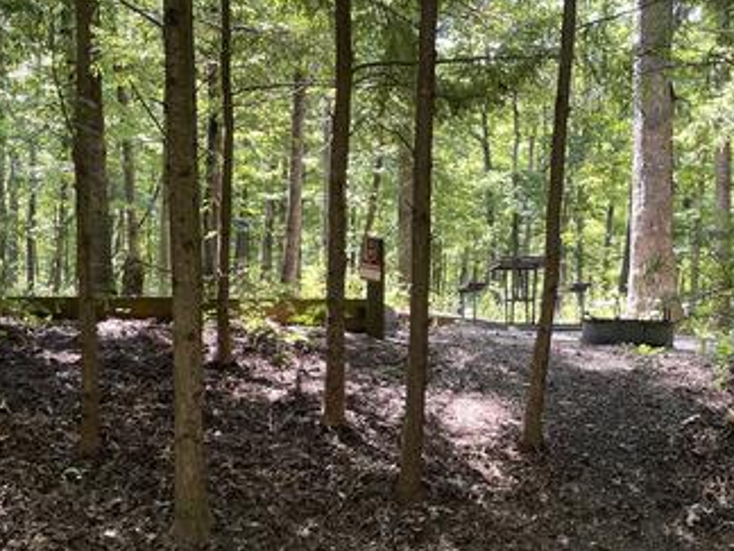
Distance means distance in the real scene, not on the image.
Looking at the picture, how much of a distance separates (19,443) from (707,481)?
166 inches

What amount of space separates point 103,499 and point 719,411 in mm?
4110

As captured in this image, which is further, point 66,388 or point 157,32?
point 157,32

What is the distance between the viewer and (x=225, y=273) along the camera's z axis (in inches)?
284

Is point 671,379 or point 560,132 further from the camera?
point 671,379

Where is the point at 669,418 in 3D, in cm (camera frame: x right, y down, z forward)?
(217, 102, 688)

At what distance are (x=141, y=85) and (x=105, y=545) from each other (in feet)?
16.2

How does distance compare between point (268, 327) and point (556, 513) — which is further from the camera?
point (268, 327)

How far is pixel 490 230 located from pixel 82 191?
850 inches

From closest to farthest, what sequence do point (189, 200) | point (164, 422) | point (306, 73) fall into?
point (189, 200), point (164, 422), point (306, 73)

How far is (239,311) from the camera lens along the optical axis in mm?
7934

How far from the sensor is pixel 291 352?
7.85 metres

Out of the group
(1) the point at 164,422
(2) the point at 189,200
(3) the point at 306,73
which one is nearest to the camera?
(2) the point at 189,200

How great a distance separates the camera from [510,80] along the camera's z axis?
643cm

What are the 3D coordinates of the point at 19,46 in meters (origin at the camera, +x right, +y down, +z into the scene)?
(-2.14, -1.42, 6.72)

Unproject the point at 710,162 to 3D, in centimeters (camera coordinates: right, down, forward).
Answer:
(629, -209, 1769)

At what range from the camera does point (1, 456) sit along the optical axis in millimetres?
6196

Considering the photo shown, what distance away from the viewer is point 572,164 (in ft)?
73.7

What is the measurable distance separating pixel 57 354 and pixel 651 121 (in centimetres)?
626

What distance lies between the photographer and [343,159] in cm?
628

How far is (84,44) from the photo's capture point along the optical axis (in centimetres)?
588

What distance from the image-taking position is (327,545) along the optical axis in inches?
214

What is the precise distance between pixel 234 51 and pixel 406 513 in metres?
3.60
